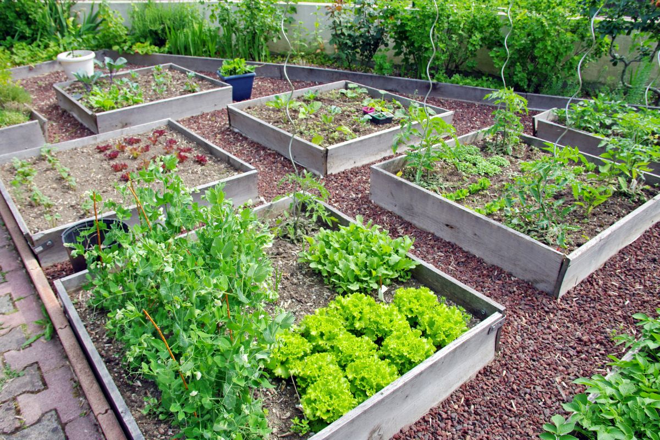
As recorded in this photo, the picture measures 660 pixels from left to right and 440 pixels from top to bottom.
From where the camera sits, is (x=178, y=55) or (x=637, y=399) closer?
(x=637, y=399)

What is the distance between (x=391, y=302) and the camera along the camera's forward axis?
3.01m

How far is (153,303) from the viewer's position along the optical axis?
267 cm

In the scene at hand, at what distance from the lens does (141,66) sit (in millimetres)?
7910

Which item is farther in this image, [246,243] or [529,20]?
[529,20]

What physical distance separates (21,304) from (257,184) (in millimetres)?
1996

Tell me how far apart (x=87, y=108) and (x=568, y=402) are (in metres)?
5.69

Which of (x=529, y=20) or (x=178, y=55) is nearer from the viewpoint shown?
(x=529, y=20)

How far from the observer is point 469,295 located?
9.54ft

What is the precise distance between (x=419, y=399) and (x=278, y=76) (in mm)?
6096

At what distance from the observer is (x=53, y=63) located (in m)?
7.58

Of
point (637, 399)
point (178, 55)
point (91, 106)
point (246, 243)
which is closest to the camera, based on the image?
point (637, 399)

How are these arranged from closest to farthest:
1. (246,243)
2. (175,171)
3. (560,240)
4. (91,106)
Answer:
(246,243)
(560,240)
(175,171)
(91,106)

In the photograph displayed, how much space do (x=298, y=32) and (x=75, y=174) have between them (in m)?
4.98

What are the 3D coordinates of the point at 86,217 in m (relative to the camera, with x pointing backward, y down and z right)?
(-3.79, -0.02, -1.91)

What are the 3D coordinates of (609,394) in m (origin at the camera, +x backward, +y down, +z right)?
(-2.21, 0.80, 1.28)

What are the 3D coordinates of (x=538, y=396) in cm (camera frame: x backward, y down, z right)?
(-262, 96, 113)

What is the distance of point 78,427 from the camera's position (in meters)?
2.48

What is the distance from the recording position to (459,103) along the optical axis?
6.39 meters

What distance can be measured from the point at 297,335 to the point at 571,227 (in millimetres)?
2117

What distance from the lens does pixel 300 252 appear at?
3.39 metres

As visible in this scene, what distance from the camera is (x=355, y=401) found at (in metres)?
2.24

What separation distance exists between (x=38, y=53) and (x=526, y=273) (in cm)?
813
